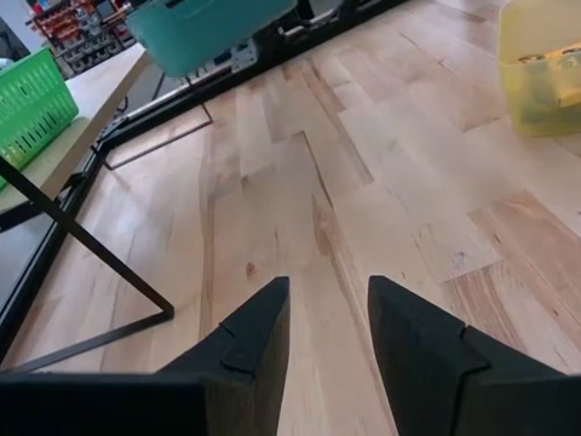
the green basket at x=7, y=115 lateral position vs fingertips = left by 22 cm
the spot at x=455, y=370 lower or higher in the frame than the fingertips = lower
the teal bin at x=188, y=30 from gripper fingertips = 30 cm
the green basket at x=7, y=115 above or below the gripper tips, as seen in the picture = above
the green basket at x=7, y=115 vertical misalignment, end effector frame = up by 3 cm
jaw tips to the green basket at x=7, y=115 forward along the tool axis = 19 cm
